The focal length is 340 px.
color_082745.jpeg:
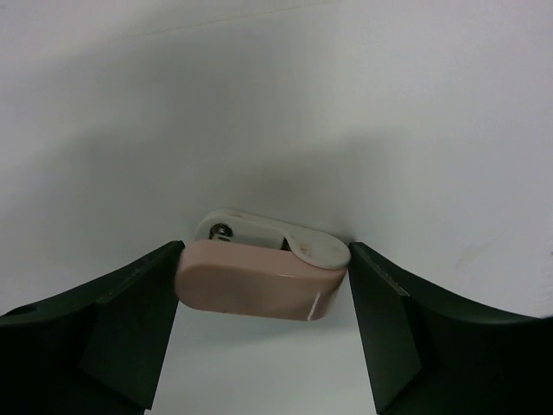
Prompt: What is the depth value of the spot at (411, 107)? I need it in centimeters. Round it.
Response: Along the camera's viewing axis, the spot at (411, 107) is 12 cm out.

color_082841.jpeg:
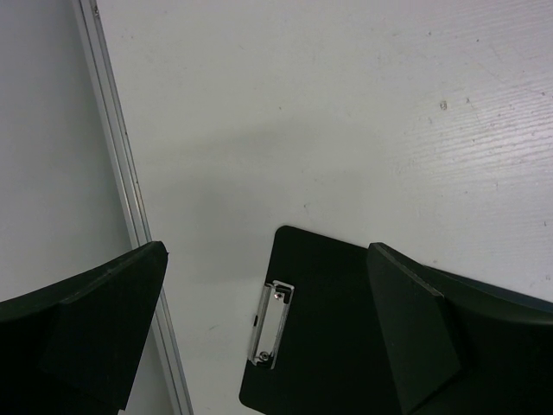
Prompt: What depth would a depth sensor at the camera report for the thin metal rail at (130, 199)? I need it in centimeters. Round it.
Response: The distance between the camera and the thin metal rail at (130, 199) comes out to 40 cm.

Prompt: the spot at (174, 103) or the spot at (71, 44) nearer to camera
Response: From the camera's viewpoint, the closer of the spot at (174, 103) and the spot at (71, 44) is the spot at (174, 103).

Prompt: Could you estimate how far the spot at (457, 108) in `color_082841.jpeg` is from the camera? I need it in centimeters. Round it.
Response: Measured from the camera, the spot at (457, 108) in `color_082841.jpeg` is 27 cm away.

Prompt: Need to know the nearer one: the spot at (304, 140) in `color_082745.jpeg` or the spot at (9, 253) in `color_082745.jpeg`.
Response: For the spot at (304, 140) in `color_082745.jpeg` versus the spot at (9, 253) in `color_082745.jpeg`, closer to the camera is the spot at (304, 140) in `color_082745.jpeg`.

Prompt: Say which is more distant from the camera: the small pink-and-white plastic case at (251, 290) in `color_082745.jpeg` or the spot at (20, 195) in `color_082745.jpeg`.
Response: Comparing the spot at (20, 195) in `color_082745.jpeg` and the small pink-and-white plastic case at (251, 290) in `color_082745.jpeg`, the more distant object is the spot at (20, 195) in `color_082745.jpeg`.

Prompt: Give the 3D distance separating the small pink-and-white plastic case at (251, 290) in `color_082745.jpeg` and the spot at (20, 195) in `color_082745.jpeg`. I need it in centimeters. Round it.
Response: Taking depth into account, the small pink-and-white plastic case at (251, 290) in `color_082745.jpeg` and the spot at (20, 195) in `color_082745.jpeg` are 12 cm apart.

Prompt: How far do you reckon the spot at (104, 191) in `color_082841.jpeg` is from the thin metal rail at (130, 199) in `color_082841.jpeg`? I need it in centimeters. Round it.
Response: A string stretched from the spot at (104, 191) in `color_082841.jpeg` to the thin metal rail at (130, 199) in `color_082841.jpeg` would measure 7 cm.

